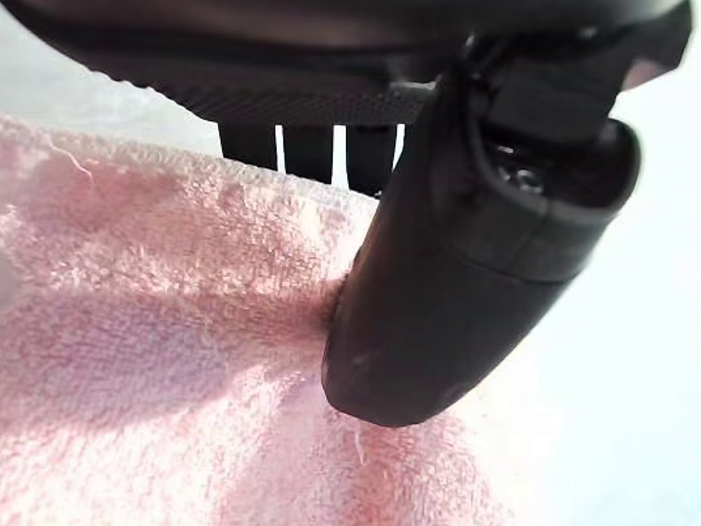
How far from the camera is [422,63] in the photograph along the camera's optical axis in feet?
0.171

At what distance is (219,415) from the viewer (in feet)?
0.317

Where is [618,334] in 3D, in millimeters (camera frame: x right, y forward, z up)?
(214, 320, -57)

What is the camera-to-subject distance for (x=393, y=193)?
2.63 inches

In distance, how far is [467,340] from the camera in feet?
0.221

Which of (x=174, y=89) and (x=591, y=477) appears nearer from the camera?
(x=174, y=89)

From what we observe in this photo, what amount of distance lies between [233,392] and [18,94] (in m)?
0.303

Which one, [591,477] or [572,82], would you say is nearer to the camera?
[572,82]

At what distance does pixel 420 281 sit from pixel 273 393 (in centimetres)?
5.7

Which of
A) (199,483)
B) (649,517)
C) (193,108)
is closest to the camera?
(193,108)

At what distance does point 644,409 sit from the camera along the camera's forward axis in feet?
0.976

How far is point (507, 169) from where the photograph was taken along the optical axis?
54mm

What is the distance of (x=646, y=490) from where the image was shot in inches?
10.54

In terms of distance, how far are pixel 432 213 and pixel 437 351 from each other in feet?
0.087

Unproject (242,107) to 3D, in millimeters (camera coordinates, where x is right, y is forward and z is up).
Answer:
(-20, 73, 29)

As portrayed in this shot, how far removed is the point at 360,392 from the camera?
0.270 feet

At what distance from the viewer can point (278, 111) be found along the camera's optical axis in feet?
0.247

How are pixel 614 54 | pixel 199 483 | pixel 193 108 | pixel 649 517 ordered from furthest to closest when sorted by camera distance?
pixel 649 517 > pixel 199 483 > pixel 193 108 > pixel 614 54

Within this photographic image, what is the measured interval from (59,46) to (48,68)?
1.034ft

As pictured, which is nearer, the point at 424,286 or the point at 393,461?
the point at 424,286

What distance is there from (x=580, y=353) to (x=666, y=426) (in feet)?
0.258

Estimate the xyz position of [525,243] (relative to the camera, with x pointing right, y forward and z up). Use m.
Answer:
(0.024, 0.054, 0.003)

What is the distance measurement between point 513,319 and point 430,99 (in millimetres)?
37
